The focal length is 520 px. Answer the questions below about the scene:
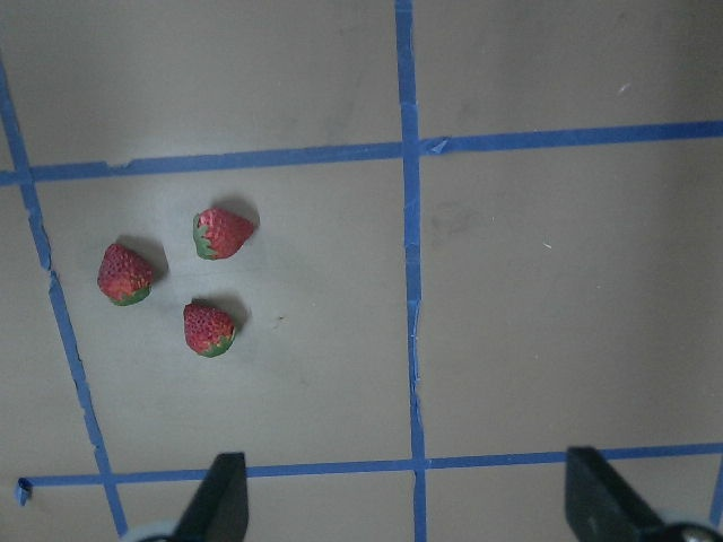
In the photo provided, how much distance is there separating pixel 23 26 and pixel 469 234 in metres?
0.291

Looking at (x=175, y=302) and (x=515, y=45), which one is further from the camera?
(x=175, y=302)

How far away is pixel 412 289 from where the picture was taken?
354 mm

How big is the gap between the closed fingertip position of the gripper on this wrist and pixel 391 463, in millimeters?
259

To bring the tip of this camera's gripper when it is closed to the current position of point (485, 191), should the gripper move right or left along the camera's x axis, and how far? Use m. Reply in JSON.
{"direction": "right", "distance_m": 0.065}

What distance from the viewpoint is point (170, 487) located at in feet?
1.352

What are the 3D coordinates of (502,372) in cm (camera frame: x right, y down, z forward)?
(10.0, 7.1, 37.6)

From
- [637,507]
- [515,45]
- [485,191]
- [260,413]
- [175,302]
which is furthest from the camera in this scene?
[260,413]

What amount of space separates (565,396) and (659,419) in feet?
0.246

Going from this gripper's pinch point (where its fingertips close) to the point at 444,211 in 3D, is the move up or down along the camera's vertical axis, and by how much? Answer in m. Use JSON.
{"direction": "up", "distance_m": 0.097}

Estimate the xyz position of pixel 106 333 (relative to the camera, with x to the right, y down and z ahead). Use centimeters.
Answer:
(-17.9, 4.3, 36.6)

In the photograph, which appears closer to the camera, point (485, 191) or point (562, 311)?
point (485, 191)

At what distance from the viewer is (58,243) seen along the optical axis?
34.3 centimetres

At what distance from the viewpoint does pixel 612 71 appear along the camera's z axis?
12.03 inches

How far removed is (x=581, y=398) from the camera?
383 millimetres

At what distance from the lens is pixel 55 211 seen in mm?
336

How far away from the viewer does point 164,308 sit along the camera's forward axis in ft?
1.181

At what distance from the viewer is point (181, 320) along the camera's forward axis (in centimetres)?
36.3

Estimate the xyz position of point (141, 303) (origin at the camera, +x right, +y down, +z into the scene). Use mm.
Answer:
(-151, 21, 359)

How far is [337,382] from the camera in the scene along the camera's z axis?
379mm

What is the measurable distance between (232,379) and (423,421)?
5.65 inches

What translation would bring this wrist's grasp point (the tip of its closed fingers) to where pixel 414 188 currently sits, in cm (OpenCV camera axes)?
(2.0, -11.1, 17.0)

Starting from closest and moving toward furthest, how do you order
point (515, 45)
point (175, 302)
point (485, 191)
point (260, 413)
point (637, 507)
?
point (637, 507) < point (515, 45) < point (485, 191) < point (175, 302) < point (260, 413)

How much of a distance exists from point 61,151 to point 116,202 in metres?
0.043

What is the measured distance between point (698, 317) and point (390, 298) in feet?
0.699

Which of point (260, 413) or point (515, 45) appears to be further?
point (260, 413)

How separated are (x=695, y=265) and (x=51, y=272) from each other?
429 mm
